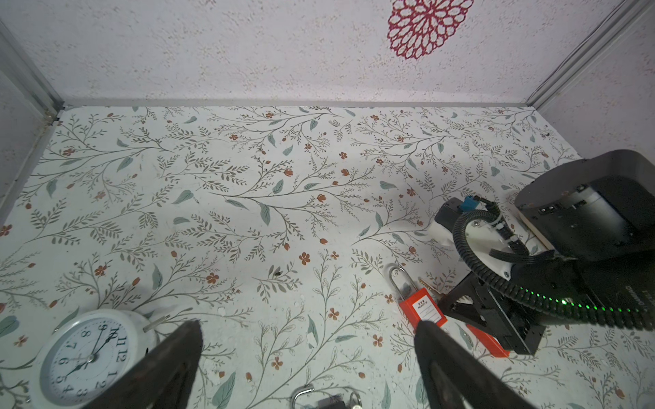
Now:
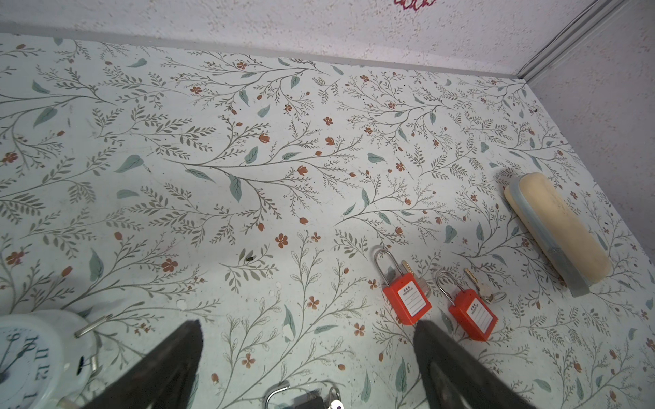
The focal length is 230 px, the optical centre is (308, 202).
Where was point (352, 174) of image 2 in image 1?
[366, 200]
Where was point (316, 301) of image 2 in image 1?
[336, 312]
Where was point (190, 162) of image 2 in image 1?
[229, 194]
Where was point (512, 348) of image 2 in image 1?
[540, 368]
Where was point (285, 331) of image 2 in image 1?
[309, 339]
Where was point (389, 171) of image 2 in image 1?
[400, 196]
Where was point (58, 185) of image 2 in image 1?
[131, 215]
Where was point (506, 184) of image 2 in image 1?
[521, 205]
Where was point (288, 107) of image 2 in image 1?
[308, 146]
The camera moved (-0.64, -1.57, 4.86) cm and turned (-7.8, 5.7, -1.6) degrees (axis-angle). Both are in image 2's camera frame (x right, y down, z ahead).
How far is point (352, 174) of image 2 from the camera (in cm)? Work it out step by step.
Same point in image 1: (366, 200)
Lens distortion: small
Without the rotation = (366, 200) rotated by (7.8, -5.7, 1.6) degrees = (343, 170)
Disparity in x = 343 - 352 = -9 px, too small to triangulate
Depth: about 35.9 cm
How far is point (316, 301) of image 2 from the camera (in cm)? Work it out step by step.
Same point in image 1: (336, 312)
Lens distortion: small
Without the rotation = (336, 312) rotated by (7.8, -5.7, 1.6) degrees = (310, 275)
Disparity in y = 275 - 301 = -26 px
Pixels from centre = 275 - 202 = 73 px
Depth = (focal length * move down - pixels from centre * move ahead) / disparity = (230 * (-1.57) - 73 * 4.86) / (-26) = (-361.1 - 354.78) / (-26) = -715.88 / (-26) = 27.5 cm
